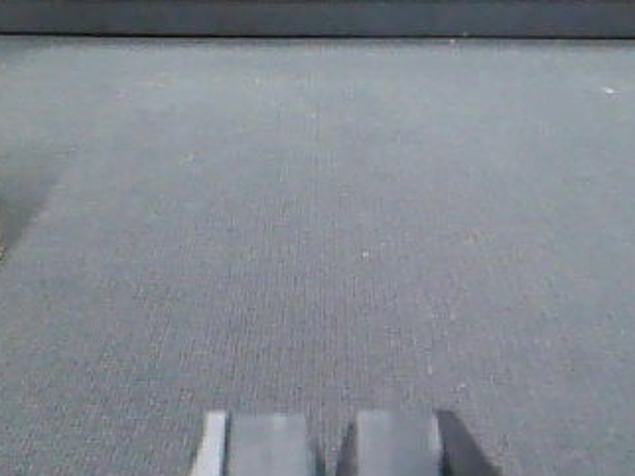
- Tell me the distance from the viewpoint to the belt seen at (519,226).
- I'd estimate 21.3 inches.
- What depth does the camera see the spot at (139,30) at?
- 36.7 inches from the camera.
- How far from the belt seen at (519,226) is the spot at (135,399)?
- Roughly 9.8 inches in a straight line.
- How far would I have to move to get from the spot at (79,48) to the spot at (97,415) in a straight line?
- I'd say 22.8 inches.
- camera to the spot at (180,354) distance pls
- About 16.6 inches.
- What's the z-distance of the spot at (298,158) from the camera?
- 25.1 inches or so.
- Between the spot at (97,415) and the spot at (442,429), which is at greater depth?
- the spot at (97,415)
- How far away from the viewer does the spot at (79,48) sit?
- The depth is 35.1 inches.
